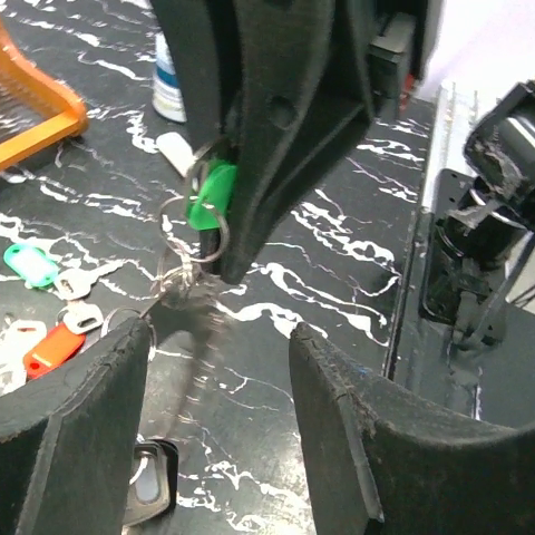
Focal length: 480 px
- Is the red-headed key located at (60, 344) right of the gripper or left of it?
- Left, no doubt.
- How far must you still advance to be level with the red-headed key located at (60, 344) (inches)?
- It's 3.3 in.
